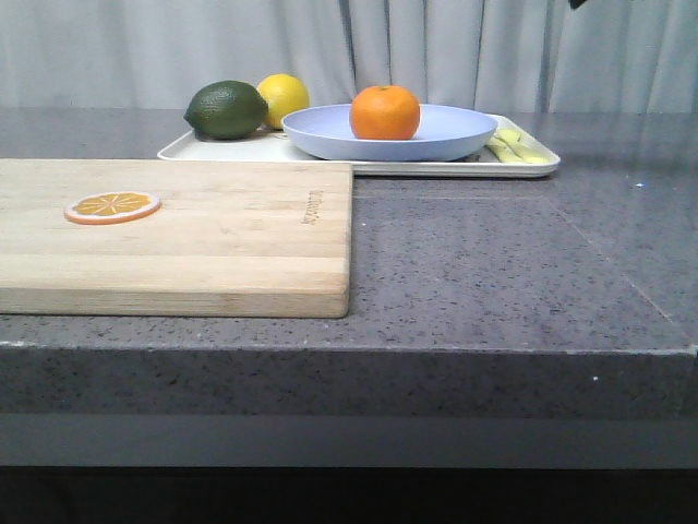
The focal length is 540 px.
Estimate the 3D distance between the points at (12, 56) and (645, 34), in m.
0.967
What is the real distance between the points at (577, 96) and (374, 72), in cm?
31.0
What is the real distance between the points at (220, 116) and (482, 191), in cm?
29.4
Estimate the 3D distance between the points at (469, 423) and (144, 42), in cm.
77.3
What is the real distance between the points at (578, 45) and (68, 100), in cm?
77.5
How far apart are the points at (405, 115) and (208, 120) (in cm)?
21.4
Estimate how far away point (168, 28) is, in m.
0.805
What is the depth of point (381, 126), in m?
0.534
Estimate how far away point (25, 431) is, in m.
0.286
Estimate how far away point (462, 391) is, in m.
0.250
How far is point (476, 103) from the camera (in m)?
0.823
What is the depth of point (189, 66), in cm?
82.7
